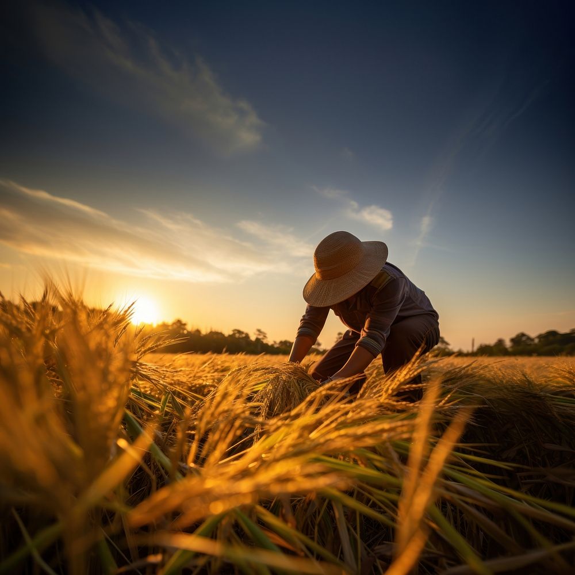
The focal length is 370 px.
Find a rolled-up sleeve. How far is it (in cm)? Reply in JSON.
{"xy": [382, 315], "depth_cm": 154.5}
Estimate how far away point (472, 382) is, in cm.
108.5
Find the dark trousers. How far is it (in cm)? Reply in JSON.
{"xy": [392, 349], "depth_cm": 171.1}
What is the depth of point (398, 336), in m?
1.690
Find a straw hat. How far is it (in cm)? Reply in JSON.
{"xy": [342, 268], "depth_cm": 165.4}
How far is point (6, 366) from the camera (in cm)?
52.3
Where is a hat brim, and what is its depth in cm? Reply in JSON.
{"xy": [348, 279], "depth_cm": 163.0}
